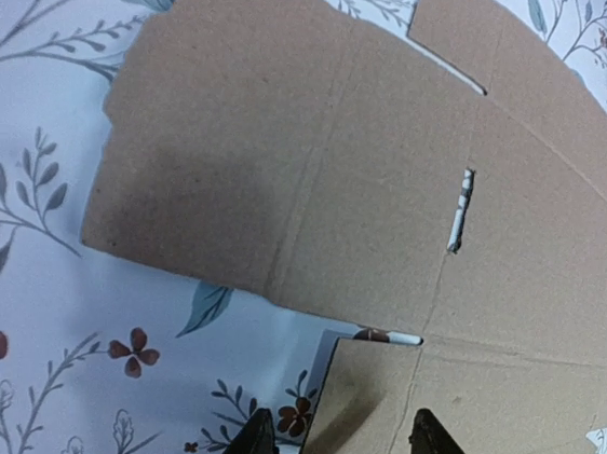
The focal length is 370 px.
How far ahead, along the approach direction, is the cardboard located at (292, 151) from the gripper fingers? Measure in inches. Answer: About 1.3 inches
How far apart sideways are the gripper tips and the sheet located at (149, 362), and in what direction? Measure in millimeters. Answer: Left 49 millimeters
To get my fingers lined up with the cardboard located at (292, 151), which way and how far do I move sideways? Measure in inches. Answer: Left 0.5 inches
